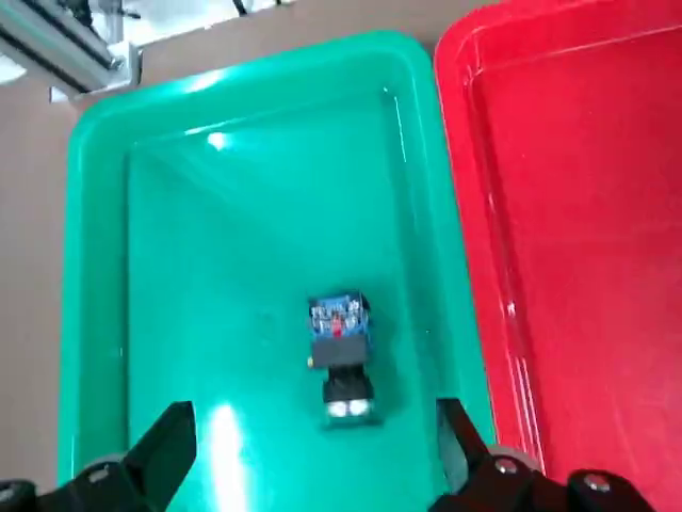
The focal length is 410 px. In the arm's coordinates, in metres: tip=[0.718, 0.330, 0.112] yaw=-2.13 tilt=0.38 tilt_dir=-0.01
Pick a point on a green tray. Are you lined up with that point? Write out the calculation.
Green tray: pixel (97, 268)
Going straight down, the gripper lands at: (356, 383)
Error right in the picture ~ -0.185 m
Error up in the picture ~ 0.075 m
Picture right, in the arm's axes = (cos(yaw), sin(yaw)) = (cos(-2.13), sin(-2.13)) = (-0.531, -0.848)
Picture up, in the arm's axes = (-sin(yaw), cos(yaw)) = (0.848, -0.531)
Move = error right * picture right + error up * picture up = -0.185 * (-0.531, -0.848) + 0.075 * (0.848, -0.531) = (0.162, 0.117) m
Goal = tip + move = (0.718, 0.330) + (0.162, 0.117) = (0.880, 0.447) m
Length of the move = sqrt(0.162**2 + 0.117**2) = 0.200 m
Lined up (within 0.02 m)? 0.200 >= 0.02, so no
